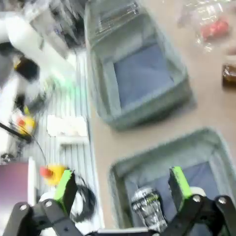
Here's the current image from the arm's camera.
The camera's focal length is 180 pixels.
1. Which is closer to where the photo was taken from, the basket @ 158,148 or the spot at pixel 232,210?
spot at pixel 232,210
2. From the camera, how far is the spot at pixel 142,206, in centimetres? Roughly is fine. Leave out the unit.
30
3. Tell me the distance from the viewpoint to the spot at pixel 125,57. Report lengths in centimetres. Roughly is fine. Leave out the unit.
55
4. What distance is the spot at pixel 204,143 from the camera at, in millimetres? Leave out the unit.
320
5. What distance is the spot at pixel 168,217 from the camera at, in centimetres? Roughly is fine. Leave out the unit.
31
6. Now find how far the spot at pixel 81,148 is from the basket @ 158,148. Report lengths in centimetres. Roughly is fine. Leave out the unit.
42
